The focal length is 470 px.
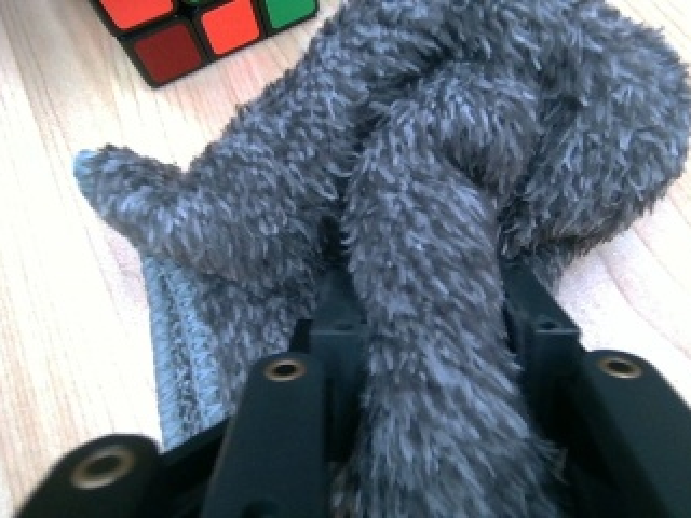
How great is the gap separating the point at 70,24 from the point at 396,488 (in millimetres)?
160

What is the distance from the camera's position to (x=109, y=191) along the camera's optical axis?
8.9 centimetres

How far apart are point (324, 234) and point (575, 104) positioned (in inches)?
2.00

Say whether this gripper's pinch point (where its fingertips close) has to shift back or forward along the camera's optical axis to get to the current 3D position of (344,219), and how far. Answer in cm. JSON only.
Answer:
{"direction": "back", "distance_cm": 2.5}

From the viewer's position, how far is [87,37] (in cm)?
14.7

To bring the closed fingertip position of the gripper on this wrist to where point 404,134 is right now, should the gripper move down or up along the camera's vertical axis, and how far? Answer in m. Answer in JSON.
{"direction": "up", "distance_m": 0.028}

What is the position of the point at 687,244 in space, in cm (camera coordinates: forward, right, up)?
(11.7, 9.1, 0.4)

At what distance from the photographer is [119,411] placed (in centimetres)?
11.1

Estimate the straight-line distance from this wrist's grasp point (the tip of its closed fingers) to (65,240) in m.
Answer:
0.091

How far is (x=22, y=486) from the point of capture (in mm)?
107

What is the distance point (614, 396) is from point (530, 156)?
43 millimetres

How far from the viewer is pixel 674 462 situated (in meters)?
0.048

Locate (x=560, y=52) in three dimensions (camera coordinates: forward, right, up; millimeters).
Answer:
(79, 38, 36)

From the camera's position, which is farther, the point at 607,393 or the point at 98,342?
the point at 98,342

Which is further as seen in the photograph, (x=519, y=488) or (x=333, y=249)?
(x=333, y=249)

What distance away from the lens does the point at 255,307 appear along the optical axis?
92 mm

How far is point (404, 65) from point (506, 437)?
64 mm

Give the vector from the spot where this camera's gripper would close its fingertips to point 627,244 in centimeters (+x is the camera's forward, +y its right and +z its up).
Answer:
(0.7, 5.7, 1.0)

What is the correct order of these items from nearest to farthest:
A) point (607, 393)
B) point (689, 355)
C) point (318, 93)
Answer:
point (607, 393), point (318, 93), point (689, 355)

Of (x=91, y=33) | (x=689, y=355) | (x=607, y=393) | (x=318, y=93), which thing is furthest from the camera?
(x=91, y=33)

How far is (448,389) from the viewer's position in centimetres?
6.7

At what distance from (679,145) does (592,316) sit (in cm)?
4.7

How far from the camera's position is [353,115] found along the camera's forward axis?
0.280 feet

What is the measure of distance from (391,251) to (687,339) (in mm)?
87

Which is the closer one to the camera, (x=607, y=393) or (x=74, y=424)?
(x=607, y=393)

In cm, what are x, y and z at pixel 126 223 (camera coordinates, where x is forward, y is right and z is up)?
(9.1, -4.0, 0.7)

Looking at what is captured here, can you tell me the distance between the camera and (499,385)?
0.067 m
